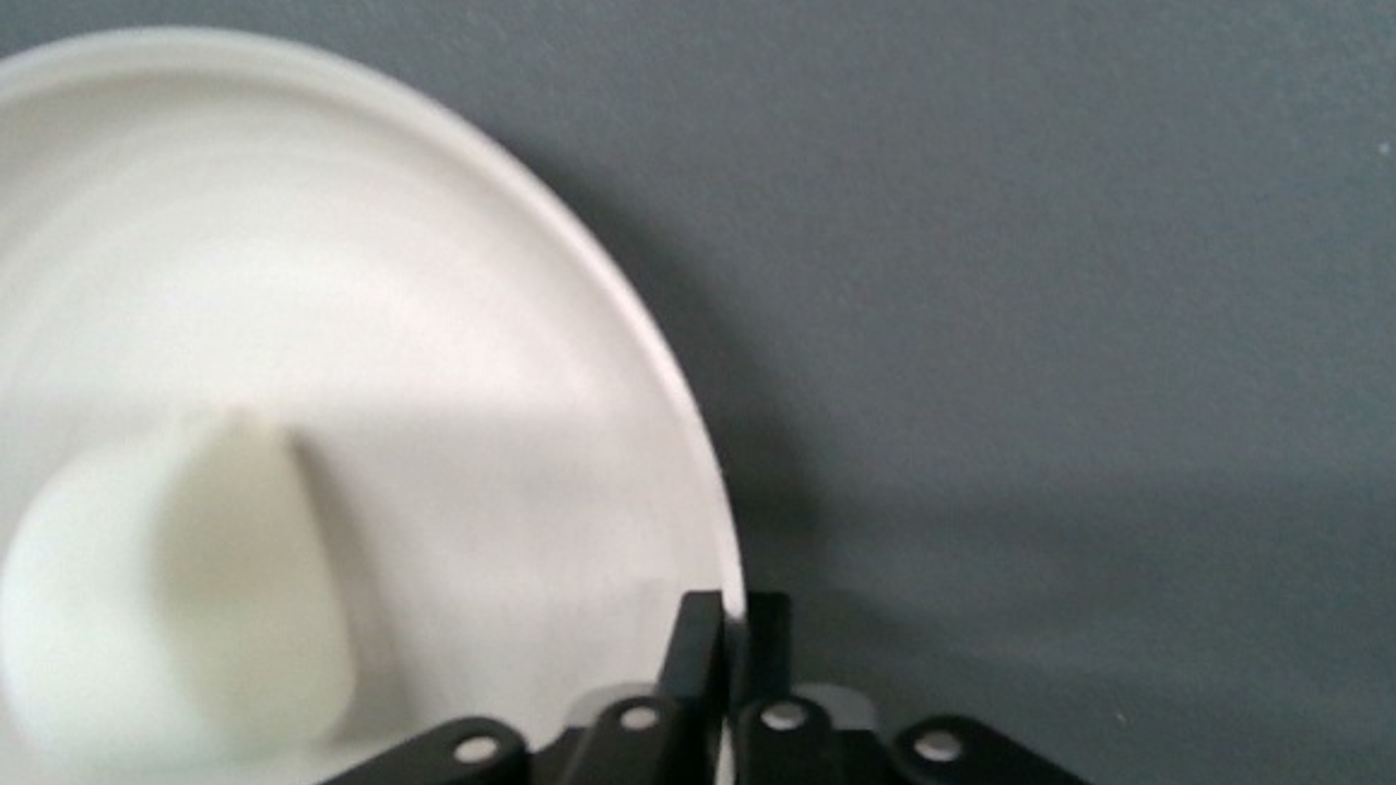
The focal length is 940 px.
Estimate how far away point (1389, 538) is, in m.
0.16
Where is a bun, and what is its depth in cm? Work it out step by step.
Location: (176, 586)
Opposite edges: (158, 429), (186, 767)
Span in pixels = sqrt((186 - 158)^2 + (767 - 429)^2) = 339 px
Physical span: about 6.5 cm
Depth = focal length * physical span / span in pixels = 940 * 6.5 / 339 = 18.0 cm
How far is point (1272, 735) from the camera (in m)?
0.17
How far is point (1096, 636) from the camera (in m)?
0.17
